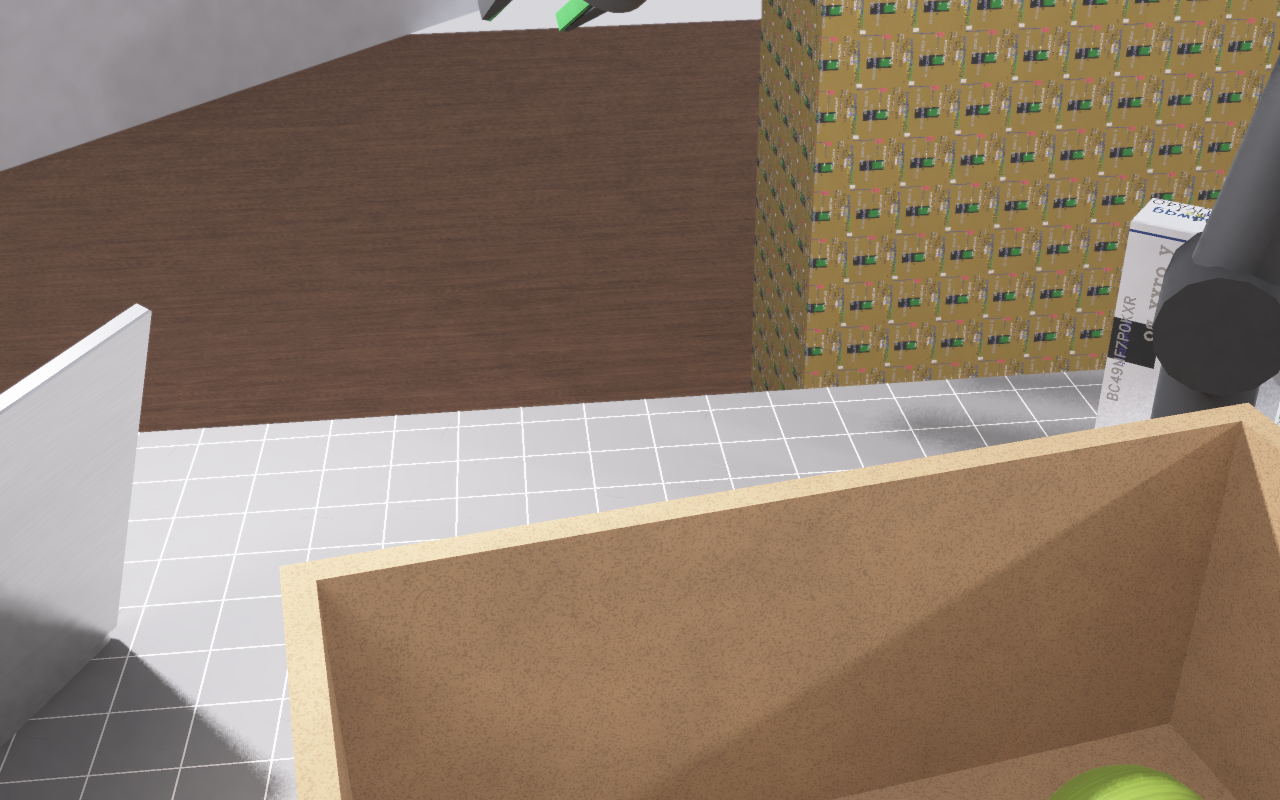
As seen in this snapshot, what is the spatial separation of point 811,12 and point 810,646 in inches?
57.39

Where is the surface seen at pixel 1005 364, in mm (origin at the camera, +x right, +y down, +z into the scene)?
(561, -54, 2099)

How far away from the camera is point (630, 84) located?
4.24m

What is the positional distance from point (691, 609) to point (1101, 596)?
0.19 metres

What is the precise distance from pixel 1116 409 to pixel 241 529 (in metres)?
0.51

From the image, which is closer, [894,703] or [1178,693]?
[894,703]

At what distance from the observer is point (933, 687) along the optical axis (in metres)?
0.59

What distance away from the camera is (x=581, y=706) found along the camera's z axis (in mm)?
543

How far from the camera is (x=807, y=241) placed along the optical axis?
6.519ft

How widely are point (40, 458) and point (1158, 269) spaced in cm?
55.4

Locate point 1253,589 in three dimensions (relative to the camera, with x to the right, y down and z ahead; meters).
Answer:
(0.257, 0.079, 0.573)

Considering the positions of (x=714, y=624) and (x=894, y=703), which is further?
(x=894, y=703)

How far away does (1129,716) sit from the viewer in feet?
2.09

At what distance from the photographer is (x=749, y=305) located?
2.89 metres

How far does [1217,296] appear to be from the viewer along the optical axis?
2.043 ft

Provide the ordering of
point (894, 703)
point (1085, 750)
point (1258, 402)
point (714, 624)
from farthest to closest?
1. point (1258, 402)
2. point (1085, 750)
3. point (894, 703)
4. point (714, 624)

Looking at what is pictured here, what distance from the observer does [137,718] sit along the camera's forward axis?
2.187 ft

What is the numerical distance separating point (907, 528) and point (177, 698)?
0.38 m

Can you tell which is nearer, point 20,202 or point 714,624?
point 714,624

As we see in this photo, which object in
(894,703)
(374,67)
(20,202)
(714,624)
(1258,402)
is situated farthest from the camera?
(374,67)

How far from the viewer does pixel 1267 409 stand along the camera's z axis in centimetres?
72.3

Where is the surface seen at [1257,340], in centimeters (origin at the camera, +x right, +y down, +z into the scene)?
(28.2, -2.7, 62.5)

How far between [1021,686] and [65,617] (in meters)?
0.45
